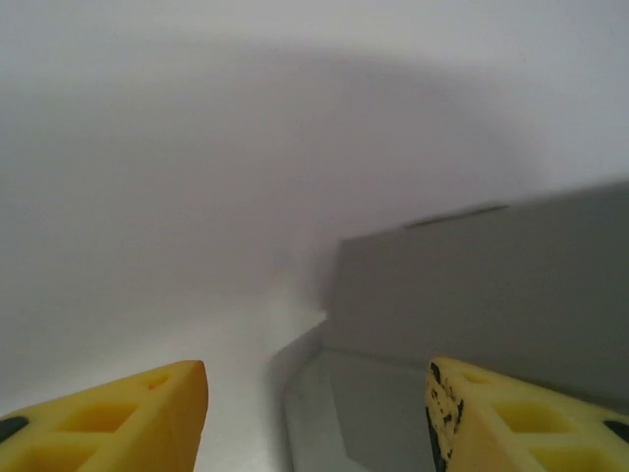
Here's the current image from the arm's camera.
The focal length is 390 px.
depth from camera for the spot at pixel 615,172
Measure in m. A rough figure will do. It's 0.36 m away.
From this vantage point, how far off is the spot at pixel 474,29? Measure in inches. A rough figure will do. It's roughly 11 in from the lens.
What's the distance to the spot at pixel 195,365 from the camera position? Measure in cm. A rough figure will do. Roughly 9 cm.
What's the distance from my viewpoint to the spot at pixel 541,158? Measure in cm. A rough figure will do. It's about 30 cm away.
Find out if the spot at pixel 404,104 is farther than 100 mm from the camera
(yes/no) yes
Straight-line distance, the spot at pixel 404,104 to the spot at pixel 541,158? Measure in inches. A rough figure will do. Roughly 6 in in a straight line.
